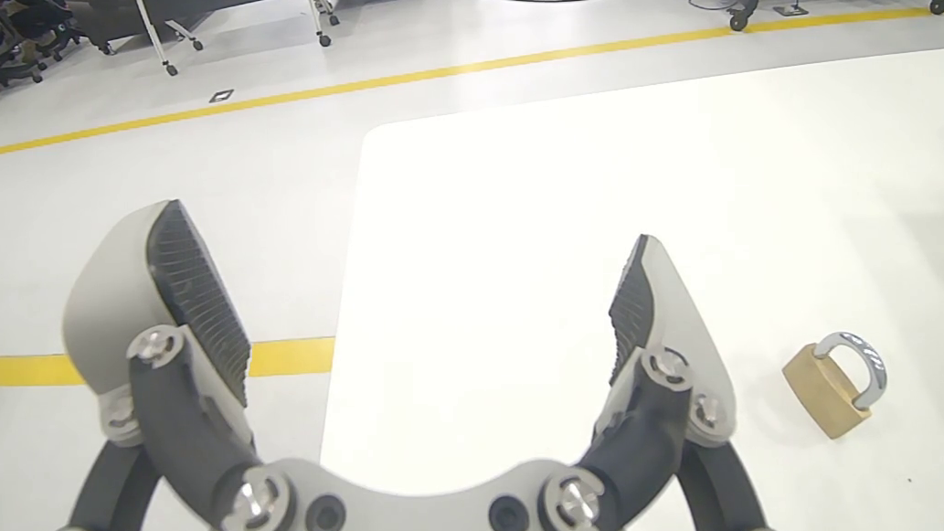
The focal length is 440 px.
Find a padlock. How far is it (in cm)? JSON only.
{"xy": [813, 375], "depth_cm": 23.5}
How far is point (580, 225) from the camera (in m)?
0.369
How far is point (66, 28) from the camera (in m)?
4.016
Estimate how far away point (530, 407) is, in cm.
27.6
